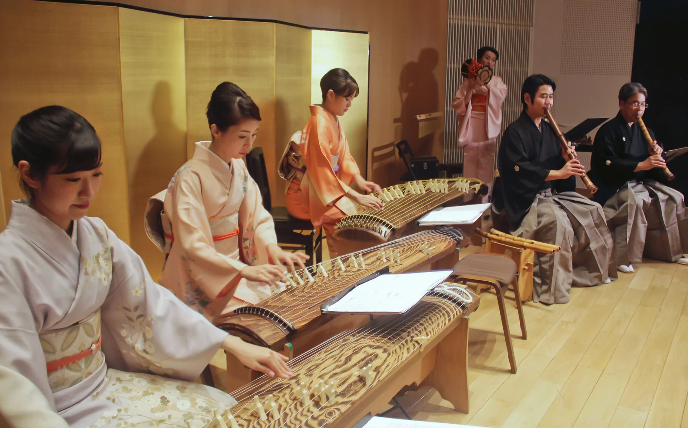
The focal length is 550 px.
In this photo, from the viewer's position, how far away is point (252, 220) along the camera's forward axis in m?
2.53

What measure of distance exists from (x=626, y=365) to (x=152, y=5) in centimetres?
365

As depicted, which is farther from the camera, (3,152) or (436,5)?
(436,5)

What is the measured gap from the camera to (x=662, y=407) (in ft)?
8.93

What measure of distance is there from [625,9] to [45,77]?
6629mm

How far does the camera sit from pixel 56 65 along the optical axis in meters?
3.12

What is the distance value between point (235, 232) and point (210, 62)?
6.24 feet

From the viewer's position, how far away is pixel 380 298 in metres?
1.77

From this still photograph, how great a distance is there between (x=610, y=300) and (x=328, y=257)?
2302mm

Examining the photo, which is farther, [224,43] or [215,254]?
[224,43]

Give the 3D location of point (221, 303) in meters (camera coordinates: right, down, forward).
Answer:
(-0.53, 0.39, 2.37)

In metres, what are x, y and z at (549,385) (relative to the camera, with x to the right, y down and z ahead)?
(1.08, 0.91, 2.89)

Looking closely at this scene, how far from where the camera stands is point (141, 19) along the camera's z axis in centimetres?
338

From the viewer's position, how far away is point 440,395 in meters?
2.63

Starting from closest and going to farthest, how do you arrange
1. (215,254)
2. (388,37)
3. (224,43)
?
1. (215,254)
2. (224,43)
3. (388,37)

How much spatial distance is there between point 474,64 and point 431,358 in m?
3.99

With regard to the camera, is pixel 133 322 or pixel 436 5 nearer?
pixel 133 322

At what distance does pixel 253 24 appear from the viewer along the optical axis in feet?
13.2

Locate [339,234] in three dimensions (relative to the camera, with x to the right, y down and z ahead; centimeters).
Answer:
(-2, 11, 304)

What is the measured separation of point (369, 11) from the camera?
17.7 feet

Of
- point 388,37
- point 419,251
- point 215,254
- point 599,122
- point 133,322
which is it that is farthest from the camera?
point 388,37

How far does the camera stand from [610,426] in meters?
2.54

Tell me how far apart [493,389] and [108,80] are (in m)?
2.80
